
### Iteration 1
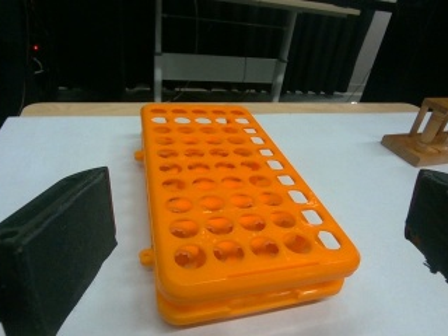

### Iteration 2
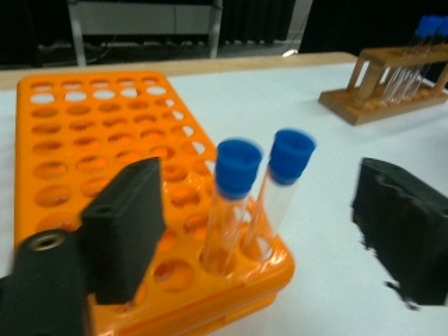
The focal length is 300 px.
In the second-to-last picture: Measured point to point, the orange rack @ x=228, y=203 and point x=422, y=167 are 34.0 centimeters apart.
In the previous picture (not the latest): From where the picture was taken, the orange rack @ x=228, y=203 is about 21.7 centimeters away.
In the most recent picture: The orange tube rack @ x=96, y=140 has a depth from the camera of 21.3 centimeters.
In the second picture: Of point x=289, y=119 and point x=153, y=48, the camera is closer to point x=289, y=119.
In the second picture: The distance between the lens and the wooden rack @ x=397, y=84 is 41.0 centimeters.
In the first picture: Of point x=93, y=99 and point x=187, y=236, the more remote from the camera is point x=93, y=99.
